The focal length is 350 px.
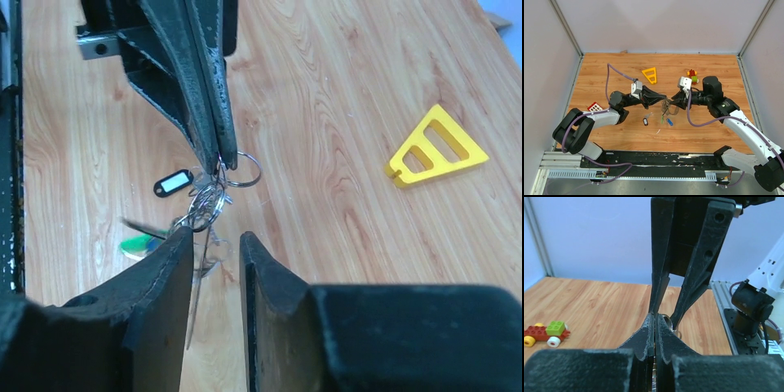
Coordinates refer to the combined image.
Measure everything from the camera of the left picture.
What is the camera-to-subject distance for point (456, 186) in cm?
46.3

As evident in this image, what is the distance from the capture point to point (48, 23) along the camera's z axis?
1.489 feet

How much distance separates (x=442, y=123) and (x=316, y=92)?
16.9cm

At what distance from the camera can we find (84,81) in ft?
1.408

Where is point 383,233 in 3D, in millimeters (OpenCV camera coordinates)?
(142, 44, 422)

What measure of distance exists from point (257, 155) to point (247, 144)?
0.061ft

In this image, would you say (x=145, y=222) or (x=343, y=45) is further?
(x=343, y=45)

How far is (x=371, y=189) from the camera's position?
441 mm

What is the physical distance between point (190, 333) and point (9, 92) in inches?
14.29

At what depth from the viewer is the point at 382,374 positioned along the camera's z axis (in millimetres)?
30

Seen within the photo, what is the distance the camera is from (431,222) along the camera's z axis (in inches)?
17.27

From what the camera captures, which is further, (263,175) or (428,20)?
(428,20)

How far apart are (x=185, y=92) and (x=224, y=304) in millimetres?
281

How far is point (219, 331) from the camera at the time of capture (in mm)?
351

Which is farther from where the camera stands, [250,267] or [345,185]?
[345,185]

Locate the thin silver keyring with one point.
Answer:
(206,208)

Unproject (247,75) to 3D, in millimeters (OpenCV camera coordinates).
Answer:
(-19, -164, 475)

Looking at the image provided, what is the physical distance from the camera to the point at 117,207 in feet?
1.240
